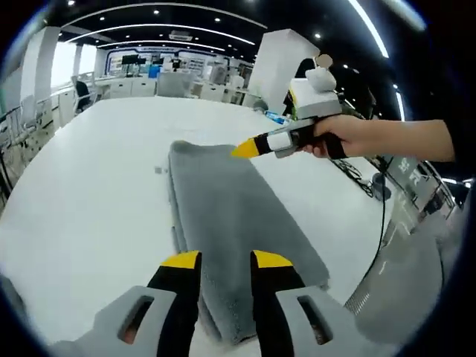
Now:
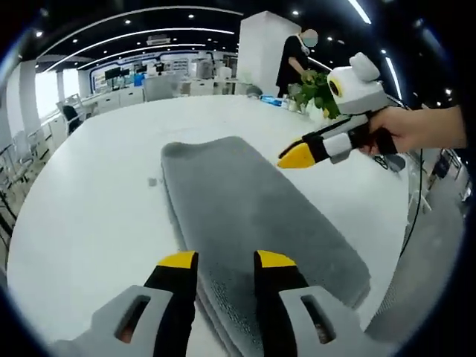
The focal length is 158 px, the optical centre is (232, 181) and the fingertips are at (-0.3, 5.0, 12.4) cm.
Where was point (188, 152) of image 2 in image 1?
[194, 151]
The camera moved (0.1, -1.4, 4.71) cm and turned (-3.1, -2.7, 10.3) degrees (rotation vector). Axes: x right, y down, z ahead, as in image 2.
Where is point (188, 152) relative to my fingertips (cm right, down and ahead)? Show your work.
Match in image 1: (194, 151)
Lens distortion: small
Corrected for the turn = (194, 151) rotated by (3.1, 2.7, -10.3) degrees = (196, 149)
Disparity in x = 196 - 188 = 8 px, too small to triangulate
Estimated depth ~ 26.9 cm
Right of the camera ~ -7.7 cm
Down from the camera ~ -5.0 cm
Offset = (right, down, depth) - fingertips = (-7.7, -5.0, 26.9) - (-0.3, 5.0, 12.4) = (-7.4, -10.0, 14.5) cm
If I closed now, would that point be between the fingertips? no
